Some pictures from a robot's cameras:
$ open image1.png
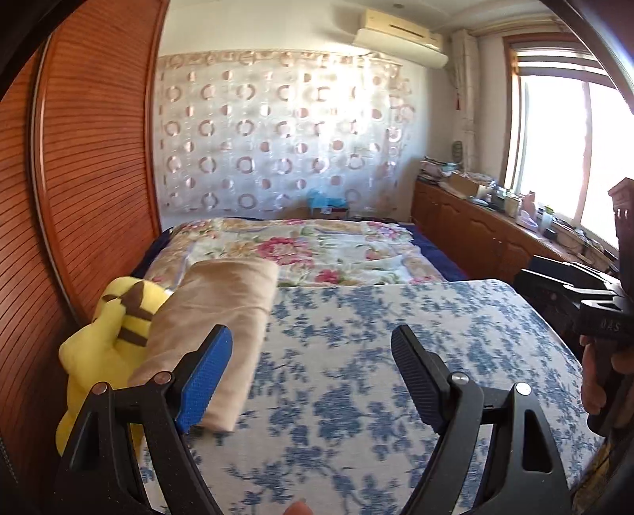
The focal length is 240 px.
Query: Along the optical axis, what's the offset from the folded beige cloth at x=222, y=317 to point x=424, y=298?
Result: ~11.8 cm.
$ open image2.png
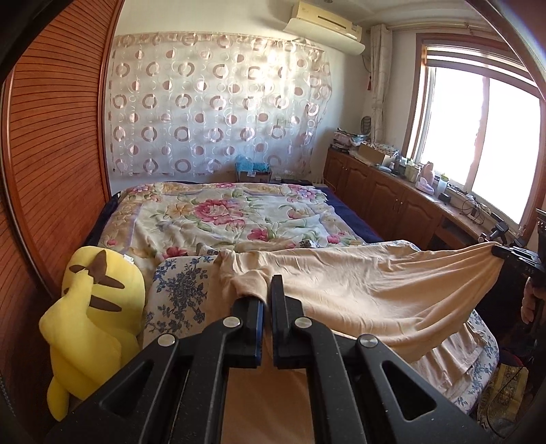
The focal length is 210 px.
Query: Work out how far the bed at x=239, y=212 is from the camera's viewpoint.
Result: ~110.1 cm.
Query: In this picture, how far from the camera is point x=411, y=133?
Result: ~153.2 cm.
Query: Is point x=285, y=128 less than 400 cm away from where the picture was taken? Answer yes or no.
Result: Yes.
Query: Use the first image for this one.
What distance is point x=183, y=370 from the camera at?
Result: ~7.7 cm.
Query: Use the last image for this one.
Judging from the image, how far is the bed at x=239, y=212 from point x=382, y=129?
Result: ~183.9 cm.
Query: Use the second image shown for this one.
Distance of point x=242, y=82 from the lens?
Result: ~156.9 cm.
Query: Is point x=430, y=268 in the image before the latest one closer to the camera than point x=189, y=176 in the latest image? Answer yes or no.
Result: Yes.
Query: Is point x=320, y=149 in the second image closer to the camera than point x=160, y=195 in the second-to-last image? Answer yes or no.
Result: No.
